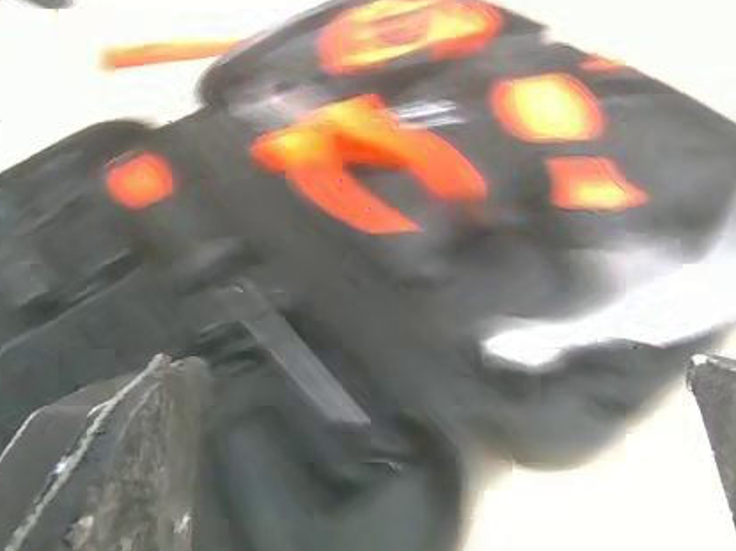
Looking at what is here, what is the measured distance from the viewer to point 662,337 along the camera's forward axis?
20.9cm

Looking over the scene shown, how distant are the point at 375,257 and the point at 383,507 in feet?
0.291

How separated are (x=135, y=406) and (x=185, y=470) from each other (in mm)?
18

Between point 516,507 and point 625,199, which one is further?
point 625,199

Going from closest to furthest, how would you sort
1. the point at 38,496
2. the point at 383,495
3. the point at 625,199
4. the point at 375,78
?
the point at 38,496, the point at 383,495, the point at 625,199, the point at 375,78

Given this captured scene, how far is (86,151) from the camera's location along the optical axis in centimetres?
31.5

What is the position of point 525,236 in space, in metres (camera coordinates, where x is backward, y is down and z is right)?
(-0.241, -0.013, 0.055)

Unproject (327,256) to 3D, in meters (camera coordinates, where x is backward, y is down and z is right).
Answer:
(-0.251, -0.007, -0.015)

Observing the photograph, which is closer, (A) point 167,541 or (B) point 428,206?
(A) point 167,541

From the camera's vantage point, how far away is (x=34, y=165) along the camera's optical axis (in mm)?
313

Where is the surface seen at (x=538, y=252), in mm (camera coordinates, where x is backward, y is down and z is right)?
(-236, -8, 58)

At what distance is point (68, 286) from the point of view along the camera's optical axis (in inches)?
10.75

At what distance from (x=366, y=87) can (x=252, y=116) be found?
0.052 metres

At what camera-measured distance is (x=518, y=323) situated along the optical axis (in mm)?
222

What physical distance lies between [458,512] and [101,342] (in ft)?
0.472

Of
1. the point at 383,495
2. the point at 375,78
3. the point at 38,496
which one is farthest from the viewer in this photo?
the point at 375,78

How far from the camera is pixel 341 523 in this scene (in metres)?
0.193

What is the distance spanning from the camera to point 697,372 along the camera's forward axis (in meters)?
0.099

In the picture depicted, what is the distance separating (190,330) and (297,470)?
2.77 inches

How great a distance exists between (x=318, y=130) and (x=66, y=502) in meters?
0.248

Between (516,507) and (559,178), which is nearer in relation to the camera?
(516,507)

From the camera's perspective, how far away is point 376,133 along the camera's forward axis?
0.937ft

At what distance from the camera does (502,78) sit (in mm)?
293
